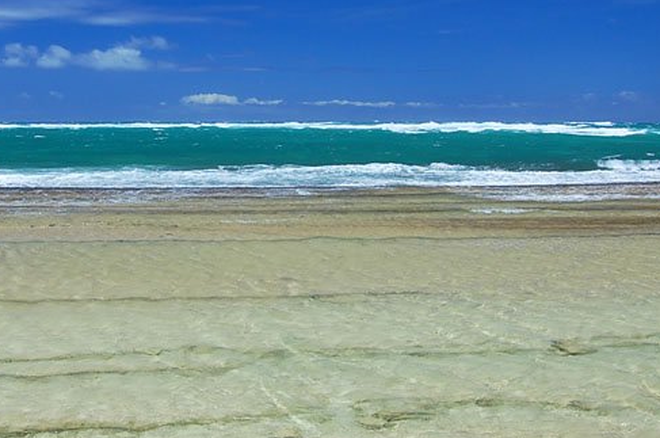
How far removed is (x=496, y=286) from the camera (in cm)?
1011

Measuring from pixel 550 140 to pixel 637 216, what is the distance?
51.3 meters

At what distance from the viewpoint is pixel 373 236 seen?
14.8 meters

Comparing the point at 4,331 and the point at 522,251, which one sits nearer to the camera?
the point at 4,331

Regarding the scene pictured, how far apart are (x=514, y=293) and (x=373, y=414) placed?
4.56 metres

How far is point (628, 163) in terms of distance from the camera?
123 ft

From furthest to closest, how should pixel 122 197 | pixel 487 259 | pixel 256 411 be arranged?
pixel 122 197 > pixel 487 259 > pixel 256 411

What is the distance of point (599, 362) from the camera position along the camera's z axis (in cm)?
697

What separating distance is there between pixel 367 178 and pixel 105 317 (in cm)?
2140

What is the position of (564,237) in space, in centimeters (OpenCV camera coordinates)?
(416, 32, 1483)

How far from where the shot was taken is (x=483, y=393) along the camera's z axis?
6.09 meters

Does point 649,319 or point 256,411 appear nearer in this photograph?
point 256,411

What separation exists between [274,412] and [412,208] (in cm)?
1475

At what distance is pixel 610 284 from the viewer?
10449 millimetres

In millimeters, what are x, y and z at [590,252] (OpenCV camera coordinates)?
(4031, 507, 12998)

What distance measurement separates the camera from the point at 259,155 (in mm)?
43020

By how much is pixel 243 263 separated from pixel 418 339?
14.6 feet

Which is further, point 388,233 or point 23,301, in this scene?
point 388,233

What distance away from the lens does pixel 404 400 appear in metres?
5.89

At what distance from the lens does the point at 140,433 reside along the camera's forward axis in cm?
514

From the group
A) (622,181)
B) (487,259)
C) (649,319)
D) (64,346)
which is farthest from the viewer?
(622,181)

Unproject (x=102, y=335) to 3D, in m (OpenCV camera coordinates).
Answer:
(-2.17, 1.11, 7.40)

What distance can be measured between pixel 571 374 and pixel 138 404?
340 centimetres
